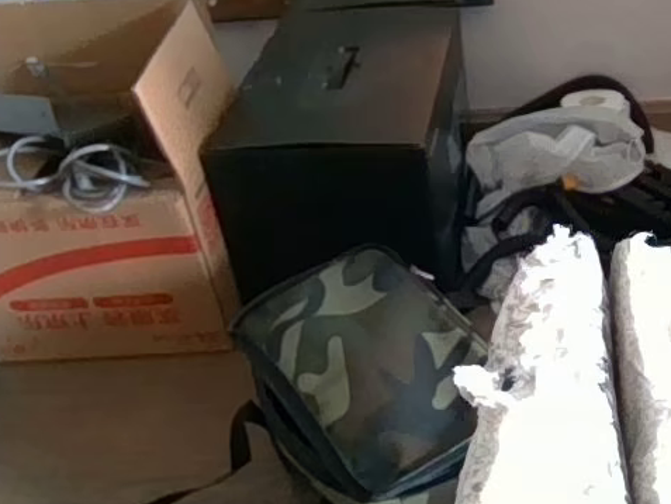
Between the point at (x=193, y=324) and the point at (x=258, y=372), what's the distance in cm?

Approx. 27.2 cm.

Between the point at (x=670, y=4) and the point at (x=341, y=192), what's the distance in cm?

Approx. 59.0 cm.

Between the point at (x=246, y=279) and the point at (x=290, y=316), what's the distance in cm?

Approx. 24.9 cm.

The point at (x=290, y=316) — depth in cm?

Approx. 93.0 cm.

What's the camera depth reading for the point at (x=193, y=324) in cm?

Approx. 114.5 cm.

